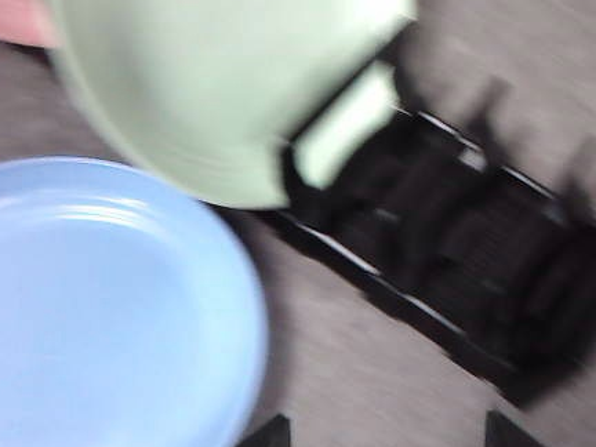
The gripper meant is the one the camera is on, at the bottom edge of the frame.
How far is the green plate seen at (196, 58) from where the fingertips are in metres? Leave out the unit. -> 0.245
how far r the fingers from the blue plate seen at (104, 320)
Use metres. Leave out the unit. -> 0.235
